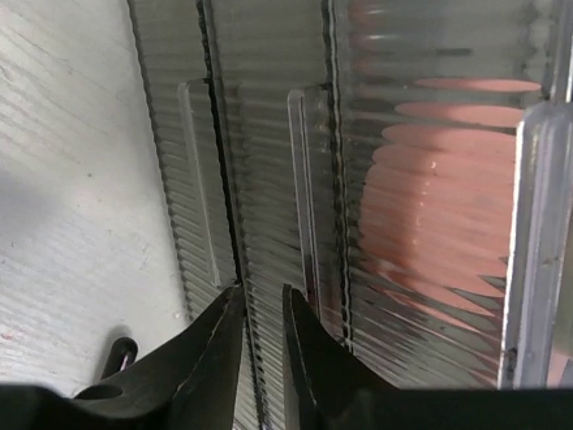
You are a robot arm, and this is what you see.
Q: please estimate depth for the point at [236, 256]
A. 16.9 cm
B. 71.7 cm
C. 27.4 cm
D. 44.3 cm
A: A. 16.9 cm
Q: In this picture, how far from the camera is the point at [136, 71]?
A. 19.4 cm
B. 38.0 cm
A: A. 19.4 cm
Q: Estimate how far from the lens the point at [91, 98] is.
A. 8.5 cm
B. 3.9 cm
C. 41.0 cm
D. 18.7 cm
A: D. 18.7 cm
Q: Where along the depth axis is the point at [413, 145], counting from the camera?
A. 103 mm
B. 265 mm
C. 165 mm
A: A. 103 mm
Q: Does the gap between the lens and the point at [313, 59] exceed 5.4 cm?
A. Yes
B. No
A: A. Yes
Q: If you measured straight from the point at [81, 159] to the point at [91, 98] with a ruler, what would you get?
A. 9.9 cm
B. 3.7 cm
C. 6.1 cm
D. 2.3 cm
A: D. 2.3 cm
